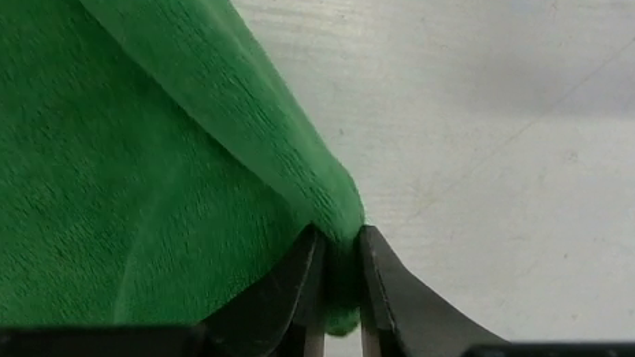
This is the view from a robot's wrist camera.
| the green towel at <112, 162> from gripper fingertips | 3 inches |
